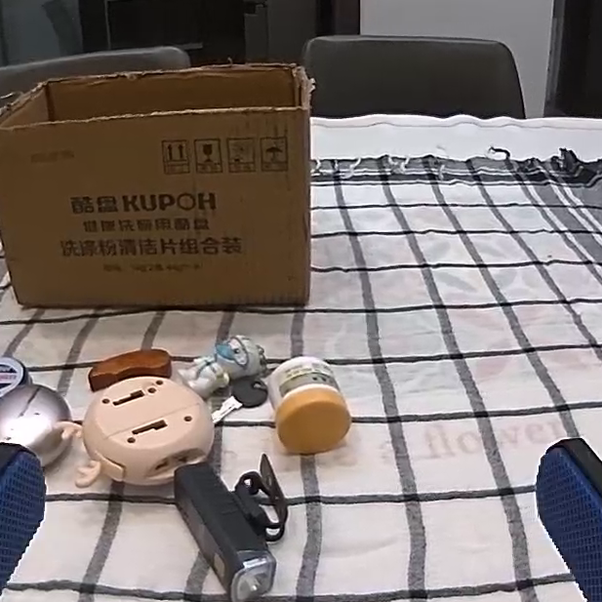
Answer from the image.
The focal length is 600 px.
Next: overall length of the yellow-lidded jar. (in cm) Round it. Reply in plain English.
About 5 centimetres.
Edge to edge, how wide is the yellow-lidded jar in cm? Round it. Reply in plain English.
About 4 centimetres.
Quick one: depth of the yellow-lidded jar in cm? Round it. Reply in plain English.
That's 31 centimetres.
